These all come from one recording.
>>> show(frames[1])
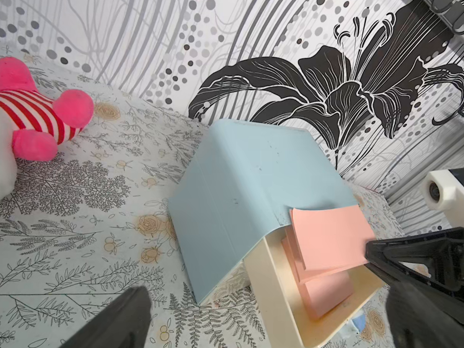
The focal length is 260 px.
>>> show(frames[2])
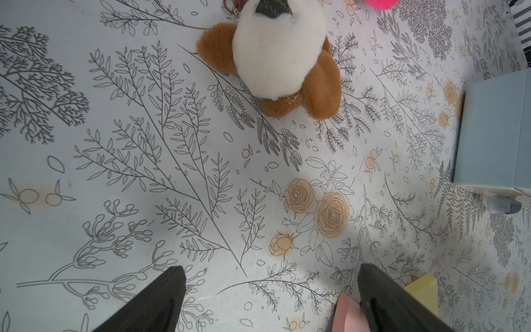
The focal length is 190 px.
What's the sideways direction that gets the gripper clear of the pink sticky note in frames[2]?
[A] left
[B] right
[A] left
